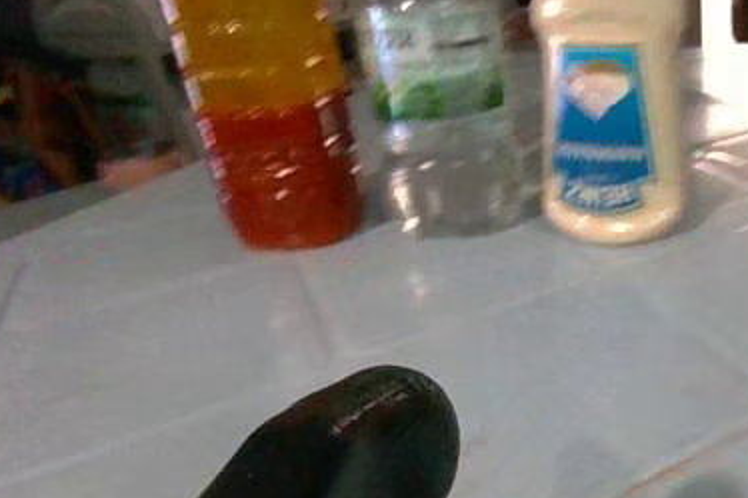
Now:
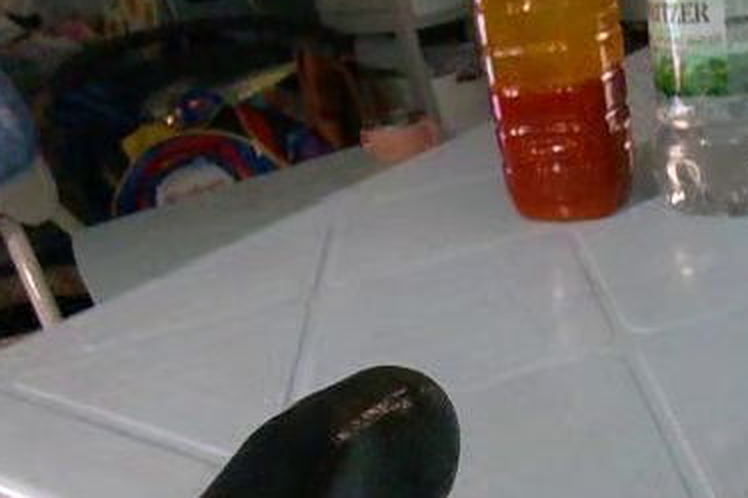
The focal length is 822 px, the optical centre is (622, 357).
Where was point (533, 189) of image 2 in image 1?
[254, 216]
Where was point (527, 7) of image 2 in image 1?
[231, 28]
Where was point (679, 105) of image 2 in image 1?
[396, 129]
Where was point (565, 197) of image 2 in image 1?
[289, 223]
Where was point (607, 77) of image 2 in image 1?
[322, 102]
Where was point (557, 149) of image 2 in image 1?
[275, 174]
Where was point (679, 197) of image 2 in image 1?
[413, 220]
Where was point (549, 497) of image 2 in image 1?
out of view
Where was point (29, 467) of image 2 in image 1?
out of view
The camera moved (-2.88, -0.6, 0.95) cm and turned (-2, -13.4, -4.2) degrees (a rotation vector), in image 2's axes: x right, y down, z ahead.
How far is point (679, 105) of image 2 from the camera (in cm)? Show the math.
In image 1: (396, 129)
Lens distortion: small
Without the rotation = (396, 129) rotated by (2, 13.4, 4.2) degrees = (610, 97)
Disparity in x = 610 - 679 = -69 px
Pixels from centre = 610 - 622 = -12 px
Depth = (focal length * move right - pixels from centre * move ahead) / disparity = (822 * (-2.88) - (-12) * 0.95) / (-69) = (-2367.36 - (-11.4)) / (-69) = -2355.96 / (-69) = 34.1 cm
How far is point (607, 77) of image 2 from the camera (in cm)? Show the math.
In image 1: (322, 102)
Lens distortion: small
Without the rotation = (322, 102) rotated by (2, 13.4, 4.2) degrees = (543, 71)
Disparity in x = 543 - 607 = -64 px
Pixels from centre = 543 - 622 = -79 px
Depth = (focal length * move right - pixels from centre * move ahead) / disparity = (822 * (-2.88) - (-79) * 0.95) / (-64) = (-2367.36 - (-75.05)) / (-64) = -2292.31 / (-64) = 35.8 cm
